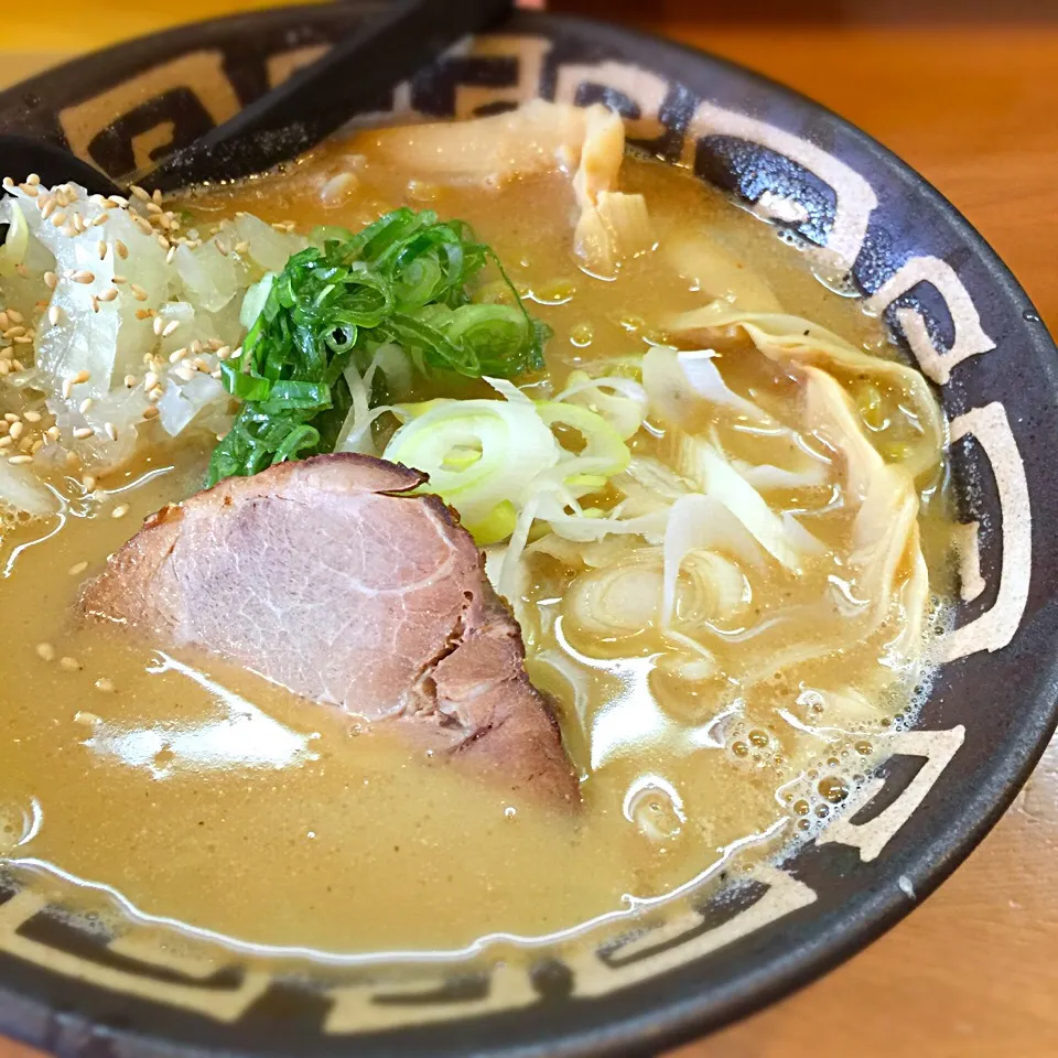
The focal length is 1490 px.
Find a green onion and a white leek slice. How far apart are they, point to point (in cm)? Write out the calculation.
Green onion: pixel (360, 321), depth ≈ 27.0 cm
White leek slice: pixel (494, 465), depth ≈ 26.0 cm
Gap across the image ≈ 3.6 cm
Depth gap = 27.0 − 26.0 = 1.0 cm
Distance = √(gap across the image² + depth gap²) = √(3.6² + 1.0²) = 3.7 cm
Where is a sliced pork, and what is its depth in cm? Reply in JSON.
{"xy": [347, 608], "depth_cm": 24.9}
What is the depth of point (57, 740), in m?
0.25
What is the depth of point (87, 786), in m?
0.24
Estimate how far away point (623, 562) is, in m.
0.27
